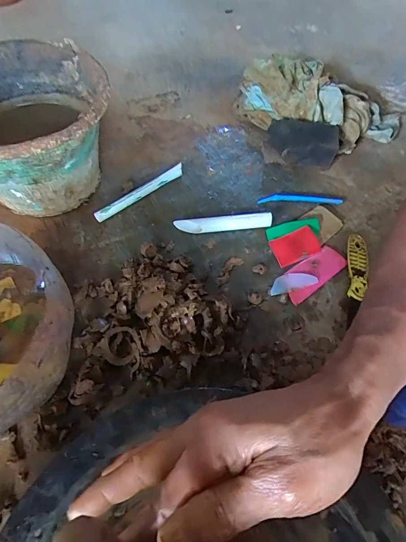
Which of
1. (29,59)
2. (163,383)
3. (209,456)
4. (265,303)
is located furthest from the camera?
(29,59)

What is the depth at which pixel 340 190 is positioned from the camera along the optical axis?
59.4 centimetres

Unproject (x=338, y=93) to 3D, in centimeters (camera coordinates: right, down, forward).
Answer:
(23.8, -31.2, 61.8)

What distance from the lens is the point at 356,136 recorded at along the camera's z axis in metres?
0.627

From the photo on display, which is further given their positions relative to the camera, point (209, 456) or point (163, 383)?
point (163, 383)

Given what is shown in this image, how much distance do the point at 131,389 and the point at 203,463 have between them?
253mm

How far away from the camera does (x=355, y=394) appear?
8.24 inches

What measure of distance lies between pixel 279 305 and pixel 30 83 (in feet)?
1.738

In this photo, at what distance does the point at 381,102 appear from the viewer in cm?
71.2

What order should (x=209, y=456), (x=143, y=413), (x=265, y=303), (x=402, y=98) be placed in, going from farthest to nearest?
(x=402, y=98), (x=265, y=303), (x=143, y=413), (x=209, y=456)

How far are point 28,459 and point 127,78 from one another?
73.3 cm

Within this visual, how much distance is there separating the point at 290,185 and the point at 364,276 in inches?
8.09

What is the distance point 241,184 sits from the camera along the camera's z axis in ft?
1.991

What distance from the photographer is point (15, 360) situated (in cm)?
42.1

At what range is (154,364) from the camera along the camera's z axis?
424mm

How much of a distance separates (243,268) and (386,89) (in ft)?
1.785

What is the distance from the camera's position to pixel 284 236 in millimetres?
530

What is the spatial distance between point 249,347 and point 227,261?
5.25 inches

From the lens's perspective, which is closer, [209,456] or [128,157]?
[209,456]

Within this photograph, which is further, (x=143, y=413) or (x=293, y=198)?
(x=293, y=198)

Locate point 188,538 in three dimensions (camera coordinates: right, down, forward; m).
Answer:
(-0.007, 0.128, 0.168)

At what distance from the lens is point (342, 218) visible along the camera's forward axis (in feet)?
1.848

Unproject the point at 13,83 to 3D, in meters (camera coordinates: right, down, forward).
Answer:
(-0.304, -0.301, 0.563)
